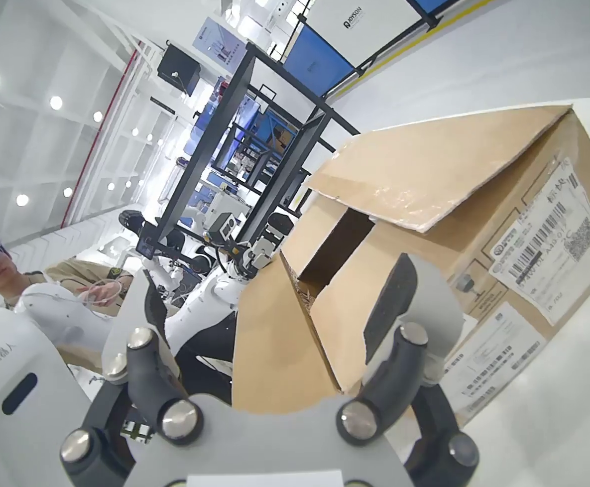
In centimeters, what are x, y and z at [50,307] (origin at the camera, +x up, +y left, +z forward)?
(-13.8, 51.7, 46.3)

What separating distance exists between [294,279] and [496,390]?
0.790 feet

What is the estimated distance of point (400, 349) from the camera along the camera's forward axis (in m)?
0.068

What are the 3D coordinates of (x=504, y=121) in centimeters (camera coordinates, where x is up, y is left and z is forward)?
(8.7, -15.0, 16.9)

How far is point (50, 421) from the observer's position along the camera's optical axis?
0.314m

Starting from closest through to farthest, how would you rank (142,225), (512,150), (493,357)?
(512,150)
(493,357)
(142,225)

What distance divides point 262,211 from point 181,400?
3.297 feet

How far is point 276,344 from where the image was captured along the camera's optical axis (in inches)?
10.89

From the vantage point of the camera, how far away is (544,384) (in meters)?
0.200

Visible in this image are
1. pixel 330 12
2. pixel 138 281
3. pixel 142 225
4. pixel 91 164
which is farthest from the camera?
pixel 91 164

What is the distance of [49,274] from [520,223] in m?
1.335

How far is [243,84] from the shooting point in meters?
0.937

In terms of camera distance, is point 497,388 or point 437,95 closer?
point 497,388

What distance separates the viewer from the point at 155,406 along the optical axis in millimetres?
61

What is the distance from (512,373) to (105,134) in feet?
20.333

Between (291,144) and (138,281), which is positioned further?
(291,144)

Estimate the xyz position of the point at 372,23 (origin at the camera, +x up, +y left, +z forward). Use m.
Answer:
(2.426, -0.865, 2.568)

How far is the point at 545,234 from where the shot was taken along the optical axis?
0.162 m

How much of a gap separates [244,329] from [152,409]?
32.0 cm

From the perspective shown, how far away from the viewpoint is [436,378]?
7.8cm

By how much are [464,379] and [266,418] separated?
0.211 m

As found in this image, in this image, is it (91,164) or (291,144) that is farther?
(91,164)

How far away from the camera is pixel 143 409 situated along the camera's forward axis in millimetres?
62
